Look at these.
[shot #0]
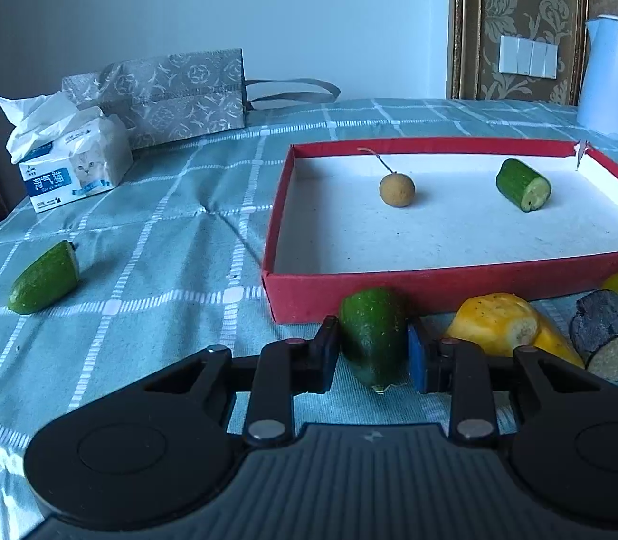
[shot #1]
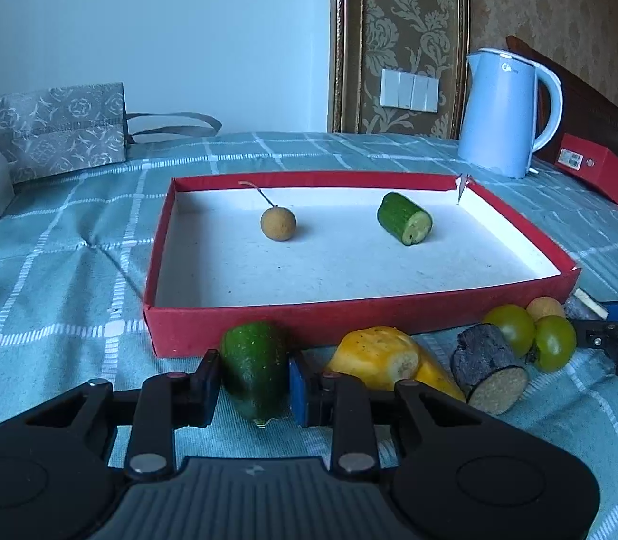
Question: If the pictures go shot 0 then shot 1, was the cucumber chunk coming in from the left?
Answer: no

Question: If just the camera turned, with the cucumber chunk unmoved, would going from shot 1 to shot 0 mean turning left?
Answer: yes

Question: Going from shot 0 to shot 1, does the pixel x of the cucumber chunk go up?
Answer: no

